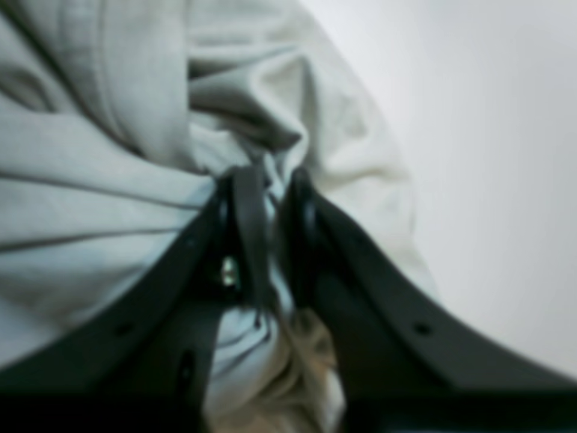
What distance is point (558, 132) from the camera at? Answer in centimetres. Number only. 15.7
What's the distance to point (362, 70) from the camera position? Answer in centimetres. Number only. 13.5
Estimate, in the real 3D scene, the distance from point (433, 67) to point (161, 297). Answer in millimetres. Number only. 140
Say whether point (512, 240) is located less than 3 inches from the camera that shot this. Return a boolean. False
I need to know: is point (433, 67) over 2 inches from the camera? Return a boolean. True
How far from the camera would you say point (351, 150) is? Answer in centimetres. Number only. 12.3
